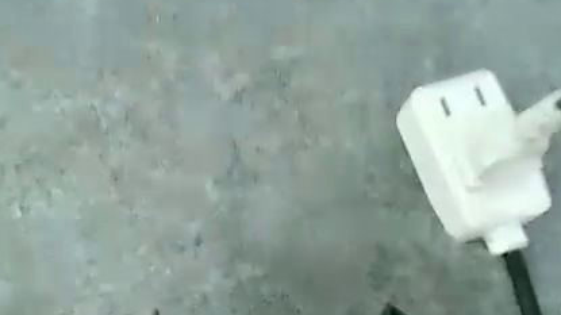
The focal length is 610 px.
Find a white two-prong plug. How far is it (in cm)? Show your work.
Location: (475, 150)
Edges: (452, 235), (497, 79)
Size in the image = √((497 - 452)² + (235 - 79)²) = 162 px
Physical size ≈ 4.9 cm
Depth = focal length · physical size / size in the image = 610 · 4.9 / 162 = 18.5 cm
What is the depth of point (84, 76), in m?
0.234
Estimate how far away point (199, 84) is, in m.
0.225
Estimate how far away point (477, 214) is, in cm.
17.7
